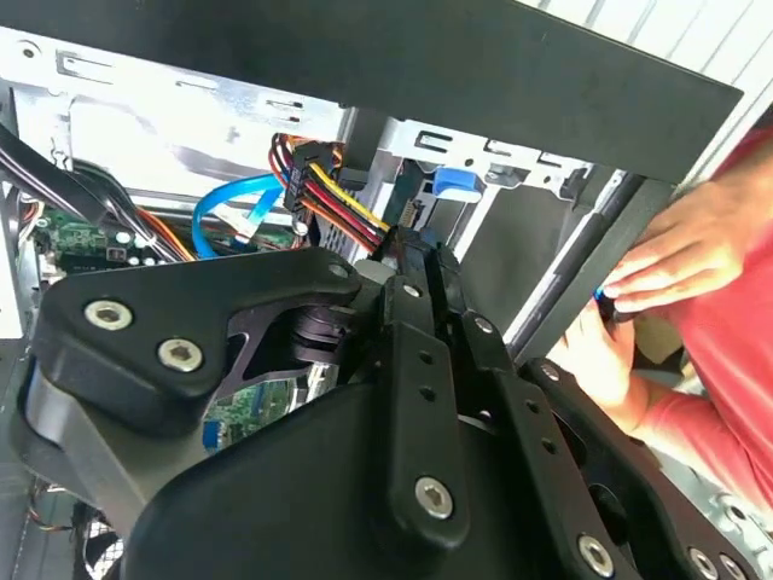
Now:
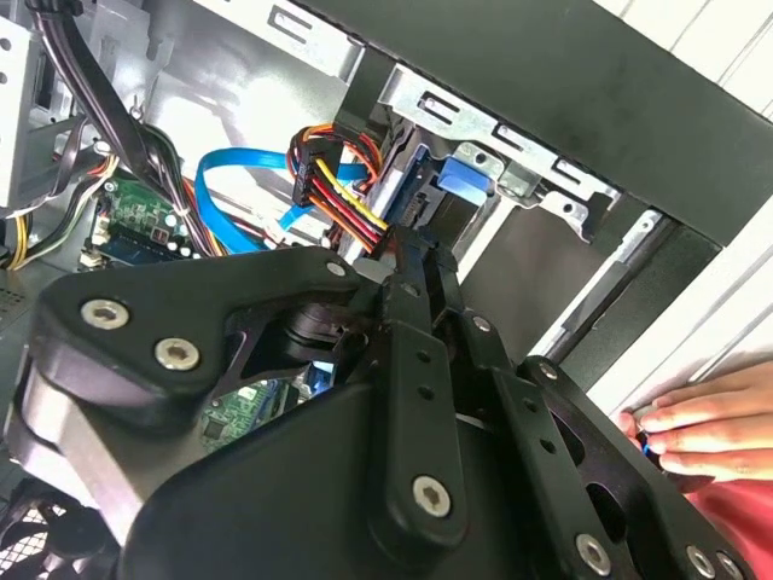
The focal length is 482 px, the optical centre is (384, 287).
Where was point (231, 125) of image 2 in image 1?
[149, 119]
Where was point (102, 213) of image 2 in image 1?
[44, 251]
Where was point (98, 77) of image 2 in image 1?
[45, 168]
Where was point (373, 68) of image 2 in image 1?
[367, 123]
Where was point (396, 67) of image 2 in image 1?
[390, 118]
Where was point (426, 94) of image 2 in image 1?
[421, 133]
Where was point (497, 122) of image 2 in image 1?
[487, 139]
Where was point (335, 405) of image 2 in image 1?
on the gripper
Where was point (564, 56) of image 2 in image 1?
[544, 74]
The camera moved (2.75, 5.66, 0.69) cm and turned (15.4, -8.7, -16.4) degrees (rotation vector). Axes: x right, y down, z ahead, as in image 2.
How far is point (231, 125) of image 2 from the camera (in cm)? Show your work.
Same point in image 1: (149, 119)
Lens distortion: small
Corrected for the turn = (149, 119) rotated by (-15.4, 8.7, 16.4) degrees = (278, 216)
Parallax in y = 216 - 125 = 91 px
Pixels from centre = 216 - 287 = -71 px
Depth = (focal length * move down - pixels from centre * move ahead) / parallax = (482 * 5.66 - (-71) * 0.69) / 91 = (2728.12 - (-48.99)) / 91 = 2777.11 / 91 = 30.5 cm
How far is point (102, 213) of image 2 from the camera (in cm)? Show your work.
Same point in image 1: (44, 251)
Lens distortion: small
Corrected for the turn = (44, 251) rotated by (-15.4, 8.7, 16.4) degrees = (149, 301)
Parallax in y = 301 - 213 = 88 px
Pixels from centre = 301 - 287 = 14 px
Depth = (focal length * move down - pixels from centre * move ahead) / parallax = (482 * 5.66 - 14 * 0.69) / 88 = (2728.12 - 9.66) / 88 = 2718.46 / 88 = 30.9 cm
